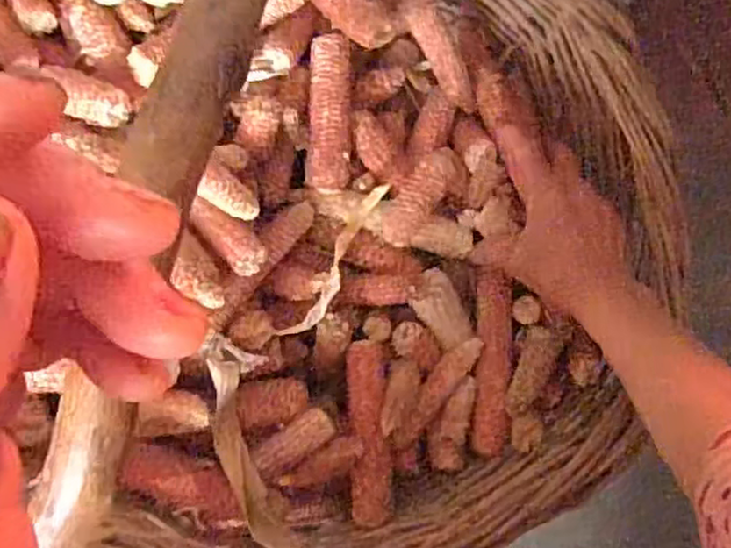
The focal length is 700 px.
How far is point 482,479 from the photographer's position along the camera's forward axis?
1.676 ft

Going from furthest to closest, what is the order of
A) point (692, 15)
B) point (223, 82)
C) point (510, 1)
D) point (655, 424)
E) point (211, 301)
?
1. point (692, 15)
2. point (510, 1)
3. point (211, 301)
4. point (655, 424)
5. point (223, 82)

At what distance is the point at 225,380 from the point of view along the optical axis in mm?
459

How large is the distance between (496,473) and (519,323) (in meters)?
0.111

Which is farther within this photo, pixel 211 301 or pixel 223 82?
pixel 211 301

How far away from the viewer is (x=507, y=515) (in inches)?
17.54

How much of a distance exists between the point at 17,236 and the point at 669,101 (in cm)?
65.3

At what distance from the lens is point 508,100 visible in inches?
20.23

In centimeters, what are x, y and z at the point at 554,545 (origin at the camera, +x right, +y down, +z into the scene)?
(17.9, 25.7, 65.0)

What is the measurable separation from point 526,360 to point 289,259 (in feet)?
0.617

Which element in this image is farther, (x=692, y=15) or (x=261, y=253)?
(x=692, y=15)

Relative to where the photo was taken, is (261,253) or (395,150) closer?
(261,253)

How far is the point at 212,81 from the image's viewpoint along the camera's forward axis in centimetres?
24.6

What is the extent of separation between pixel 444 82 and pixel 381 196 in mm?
100

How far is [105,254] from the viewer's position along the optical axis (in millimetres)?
118

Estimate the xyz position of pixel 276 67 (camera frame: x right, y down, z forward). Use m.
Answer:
(-0.058, -0.140, 0.484)

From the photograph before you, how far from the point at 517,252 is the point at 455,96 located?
0.133 meters

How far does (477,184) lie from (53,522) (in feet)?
1.132

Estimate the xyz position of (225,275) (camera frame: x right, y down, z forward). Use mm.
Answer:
(-88, 1, 470)

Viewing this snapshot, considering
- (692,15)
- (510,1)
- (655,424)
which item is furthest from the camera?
(692,15)

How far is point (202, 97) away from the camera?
24.4cm

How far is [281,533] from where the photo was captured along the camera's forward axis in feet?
1.539

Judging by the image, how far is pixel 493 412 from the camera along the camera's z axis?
52.1cm
